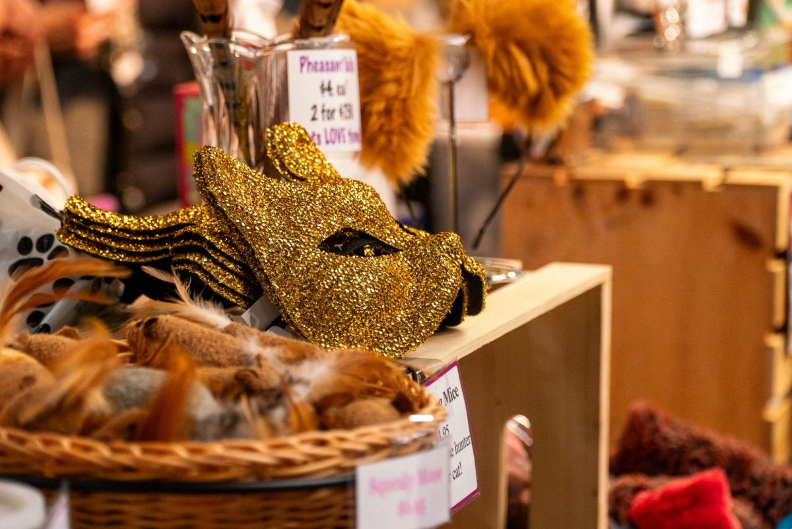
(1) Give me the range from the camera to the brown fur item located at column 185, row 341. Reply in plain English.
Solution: I'd say 667 mm.
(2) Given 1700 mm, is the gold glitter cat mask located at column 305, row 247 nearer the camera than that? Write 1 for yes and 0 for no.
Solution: 1
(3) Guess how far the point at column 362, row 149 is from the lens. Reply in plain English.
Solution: 947 mm.
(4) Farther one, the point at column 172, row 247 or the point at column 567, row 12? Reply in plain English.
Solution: The point at column 567, row 12 is farther.
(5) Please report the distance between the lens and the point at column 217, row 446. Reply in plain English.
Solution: Its depth is about 596 mm.
